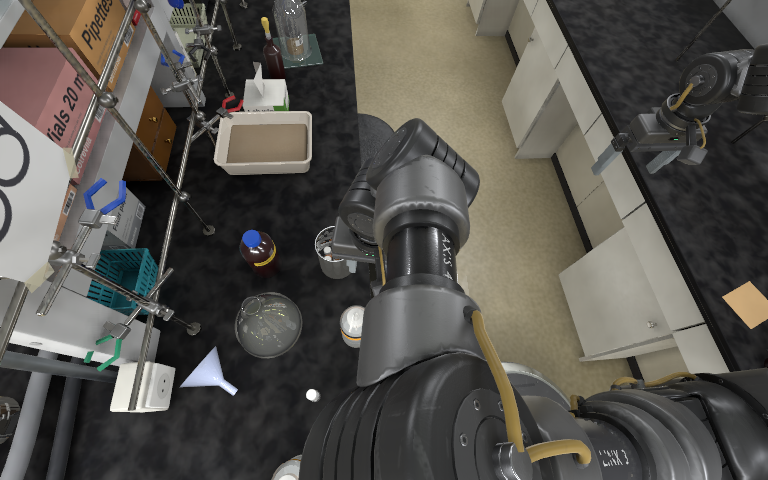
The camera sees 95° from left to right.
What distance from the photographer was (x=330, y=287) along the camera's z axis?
0.941 metres

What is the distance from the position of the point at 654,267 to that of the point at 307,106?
129.3cm

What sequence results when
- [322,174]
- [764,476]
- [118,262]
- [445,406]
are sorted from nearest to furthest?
[445,406] < [764,476] < [118,262] < [322,174]

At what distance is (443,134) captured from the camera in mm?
2287

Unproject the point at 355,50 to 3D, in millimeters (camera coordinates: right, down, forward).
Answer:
(-211, -1405, 2609)

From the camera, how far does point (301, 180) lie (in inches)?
42.94

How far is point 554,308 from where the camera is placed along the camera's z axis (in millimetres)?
1797

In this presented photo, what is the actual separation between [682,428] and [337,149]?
1049mm

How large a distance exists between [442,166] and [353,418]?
7.61 inches

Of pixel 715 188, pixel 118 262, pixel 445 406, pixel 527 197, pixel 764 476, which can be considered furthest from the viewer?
pixel 527 197

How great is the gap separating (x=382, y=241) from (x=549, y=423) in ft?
0.549

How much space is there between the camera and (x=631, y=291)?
132.5 centimetres

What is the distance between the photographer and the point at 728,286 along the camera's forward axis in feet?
3.336

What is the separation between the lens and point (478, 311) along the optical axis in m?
0.199

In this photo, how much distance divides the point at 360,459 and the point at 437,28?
10.534 ft

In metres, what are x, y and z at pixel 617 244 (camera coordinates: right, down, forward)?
(0.917, 0.018, 1.383)

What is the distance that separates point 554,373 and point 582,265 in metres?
0.524

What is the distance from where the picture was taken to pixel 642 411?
0.324m

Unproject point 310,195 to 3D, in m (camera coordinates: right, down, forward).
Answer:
(-0.223, -0.135, 1.068)

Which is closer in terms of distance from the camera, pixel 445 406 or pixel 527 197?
pixel 445 406

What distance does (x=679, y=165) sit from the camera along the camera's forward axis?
121.7cm

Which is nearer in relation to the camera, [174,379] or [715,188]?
[174,379]

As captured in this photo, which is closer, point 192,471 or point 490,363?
point 490,363
